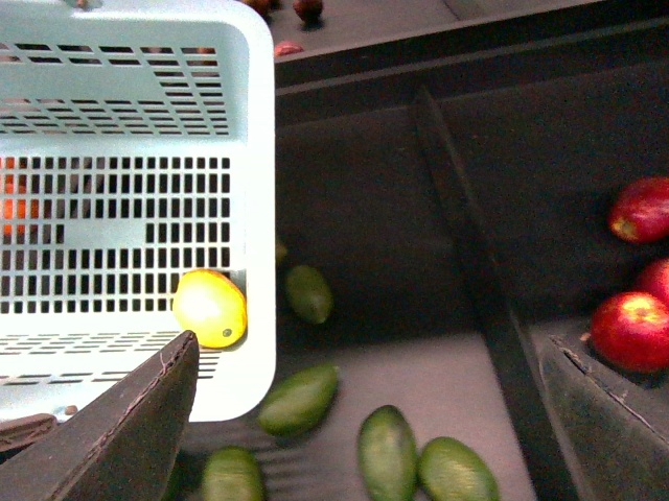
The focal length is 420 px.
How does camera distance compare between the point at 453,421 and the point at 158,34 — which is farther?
the point at 453,421

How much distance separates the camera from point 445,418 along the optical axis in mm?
453

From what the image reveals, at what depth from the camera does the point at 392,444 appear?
0.40 meters

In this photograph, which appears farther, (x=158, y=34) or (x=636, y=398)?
(x=158, y=34)

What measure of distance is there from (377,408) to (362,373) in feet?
0.17

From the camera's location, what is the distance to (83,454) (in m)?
0.06

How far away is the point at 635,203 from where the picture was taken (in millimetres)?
511

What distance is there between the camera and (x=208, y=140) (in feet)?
1.53

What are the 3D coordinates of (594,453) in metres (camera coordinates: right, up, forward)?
(0.052, -0.040, 0.082)

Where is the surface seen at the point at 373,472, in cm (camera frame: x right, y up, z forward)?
(3.7, -20.6, 39.2)

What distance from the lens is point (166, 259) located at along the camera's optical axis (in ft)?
1.51

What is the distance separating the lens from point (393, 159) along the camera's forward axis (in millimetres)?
668

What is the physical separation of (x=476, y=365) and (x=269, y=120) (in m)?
0.37

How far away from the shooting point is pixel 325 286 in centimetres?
49.0

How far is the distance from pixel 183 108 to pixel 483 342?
42.2cm

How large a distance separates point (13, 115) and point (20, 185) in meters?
0.08
